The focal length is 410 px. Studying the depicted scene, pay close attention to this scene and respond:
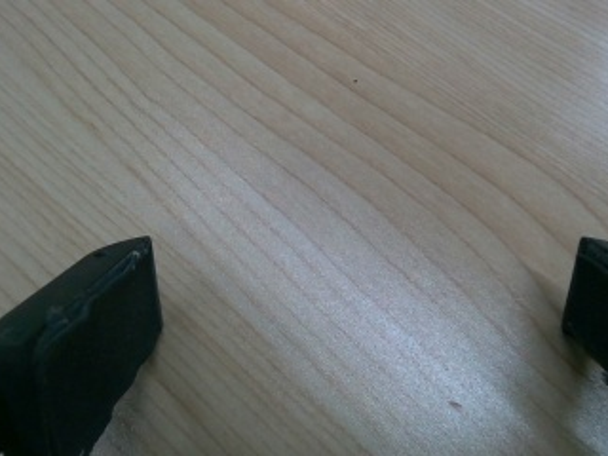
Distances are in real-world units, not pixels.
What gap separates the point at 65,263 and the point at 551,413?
0.12 metres

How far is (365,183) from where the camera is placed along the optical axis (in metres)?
0.11

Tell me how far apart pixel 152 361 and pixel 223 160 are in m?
0.06

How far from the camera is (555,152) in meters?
0.12

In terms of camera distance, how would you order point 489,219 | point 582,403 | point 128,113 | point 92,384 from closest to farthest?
point 92,384
point 582,403
point 489,219
point 128,113

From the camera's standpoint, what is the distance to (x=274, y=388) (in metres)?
0.09

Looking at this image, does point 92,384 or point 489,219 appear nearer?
point 92,384

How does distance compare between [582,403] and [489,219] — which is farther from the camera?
[489,219]

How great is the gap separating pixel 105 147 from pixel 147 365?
0.215 feet

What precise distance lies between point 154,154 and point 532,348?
111 mm

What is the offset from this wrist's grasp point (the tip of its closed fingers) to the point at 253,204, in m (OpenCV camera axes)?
(-0.028, -0.013, 0.001)

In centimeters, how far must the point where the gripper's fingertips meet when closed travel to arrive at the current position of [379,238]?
0.8

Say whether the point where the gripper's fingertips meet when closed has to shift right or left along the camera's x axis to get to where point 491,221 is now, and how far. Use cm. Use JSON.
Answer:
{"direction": "right", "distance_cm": 3.5}

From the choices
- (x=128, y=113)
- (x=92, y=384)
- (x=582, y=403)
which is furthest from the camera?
(x=128, y=113)

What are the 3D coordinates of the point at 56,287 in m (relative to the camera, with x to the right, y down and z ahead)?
(-0.038, 0.009, 0.065)

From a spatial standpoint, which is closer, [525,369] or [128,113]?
[525,369]

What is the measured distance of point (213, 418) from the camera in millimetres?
89

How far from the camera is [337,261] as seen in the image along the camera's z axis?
10.4 centimetres

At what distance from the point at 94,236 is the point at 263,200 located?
4.5cm

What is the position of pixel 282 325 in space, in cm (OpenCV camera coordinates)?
(-0.5, 2.3, 9.7)

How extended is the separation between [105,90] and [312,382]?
110 millimetres

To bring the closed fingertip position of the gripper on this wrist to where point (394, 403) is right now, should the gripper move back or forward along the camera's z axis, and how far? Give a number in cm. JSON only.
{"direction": "back", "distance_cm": 2.3}

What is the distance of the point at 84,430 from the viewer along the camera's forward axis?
0.06 meters

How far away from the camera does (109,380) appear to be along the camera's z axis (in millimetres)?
68

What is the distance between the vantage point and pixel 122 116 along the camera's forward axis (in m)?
0.13

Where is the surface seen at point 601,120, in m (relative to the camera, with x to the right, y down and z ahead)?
(0.090, -0.032, 0.120)

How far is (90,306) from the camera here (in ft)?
0.21
